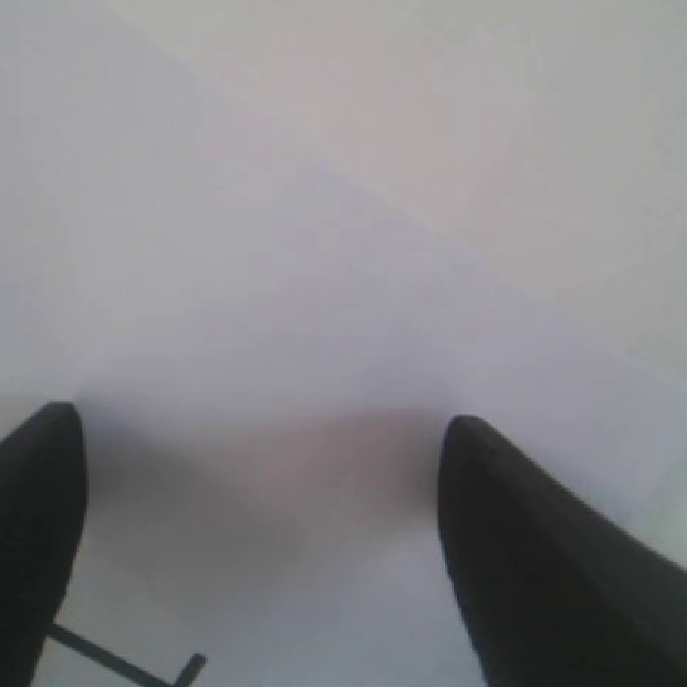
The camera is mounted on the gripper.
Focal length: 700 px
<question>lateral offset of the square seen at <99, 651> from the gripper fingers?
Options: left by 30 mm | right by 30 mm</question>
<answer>left by 30 mm</answer>
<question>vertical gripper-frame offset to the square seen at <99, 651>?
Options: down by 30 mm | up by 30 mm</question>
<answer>down by 30 mm</answer>
